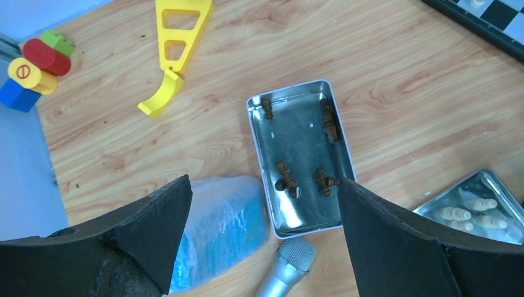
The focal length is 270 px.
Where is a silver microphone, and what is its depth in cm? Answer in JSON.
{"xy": [295, 253], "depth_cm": 33.2}
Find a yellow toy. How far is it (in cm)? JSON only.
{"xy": [153, 105], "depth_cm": 41.1}
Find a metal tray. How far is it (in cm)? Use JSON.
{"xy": [290, 136], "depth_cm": 39.5}
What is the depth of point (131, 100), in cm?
43.3
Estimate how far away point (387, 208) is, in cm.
10.0
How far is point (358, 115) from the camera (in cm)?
39.0
